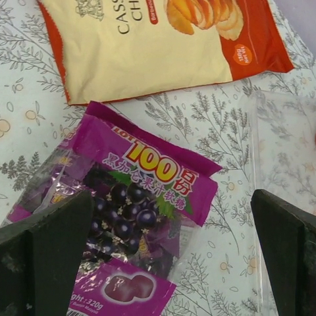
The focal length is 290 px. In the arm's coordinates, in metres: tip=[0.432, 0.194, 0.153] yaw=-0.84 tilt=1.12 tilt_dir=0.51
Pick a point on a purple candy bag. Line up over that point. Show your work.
Purple candy bag: pixel (122, 198)
Going straight down, the gripper lands at: (135, 202)
Error right in the image ~ -0.010 m
Error up in the image ~ 0.002 m
Image right, in the arm's axes = (cos(yaw), sin(yaw)) = (cos(-0.84), sin(-0.84)) = (0.667, -0.745)
Image up, in the arm's axes = (-sin(yaw), cos(yaw)) = (0.745, 0.667)
Move = error right * image right + error up * image up = -0.010 * (0.667, -0.745) + 0.002 * (0.745, 0.667) = (-0.005, 0.009) m
New position = tip + move = (0.432, 0.194) + (-0.005, 0.009) = (0.427, 0.203) m
Length of the move = sqrt((-0.005)**2 + 0.009**2) = 0.010 m
Lined up before the move (within 0.02 m)? 0.010 < 0.02, so yes
